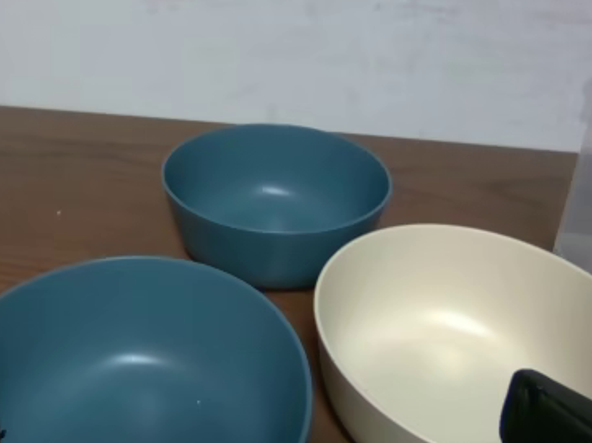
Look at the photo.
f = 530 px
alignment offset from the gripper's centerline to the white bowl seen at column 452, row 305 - right: 14 centimeters / down: 13 centimeters
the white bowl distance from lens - 34 centimeters
